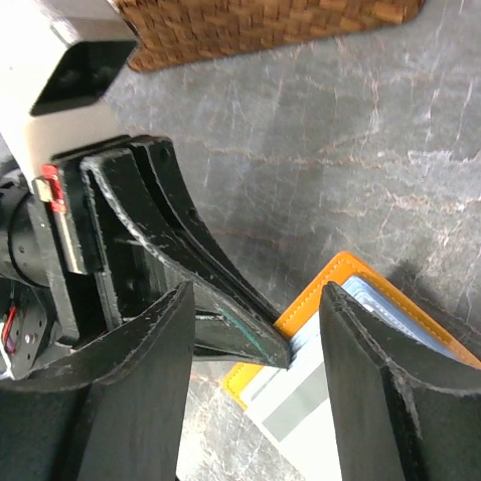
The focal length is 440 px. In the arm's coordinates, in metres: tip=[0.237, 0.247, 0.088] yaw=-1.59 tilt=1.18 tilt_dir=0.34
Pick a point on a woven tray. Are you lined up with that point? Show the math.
Woven tray: at (190, 28)
Spot straight below the gripper: (367, 295)
Offset right in the picture: about -0.089 m
Offset up in the picture: about 0.160 m
Picture right, in the arm's axes = (cos(yaw), sin(yaw)) = (cos(-1.59), sin(-1.59)) = (-0.019, -1.000)
Picture up, in the arm's axes = (-sin(yaw), cos(yaw)) = (1.000, -0.019)
Move = offset right * picture right + offset up * picture up = -0.089 * (-0.019, -1.000) + 0.160 * (1.000, -0.019) = (0.162, 0.086) m
New position = tip + move = (0.237, 0.247) + (0.162, 0.086) = (0.399, 0.333) m
Distance to move = sqrt(0.162^2 + 0.086^2) = 0.183 m
Lined up (within 0.02 m)? 0.183 >= 0.02, so no
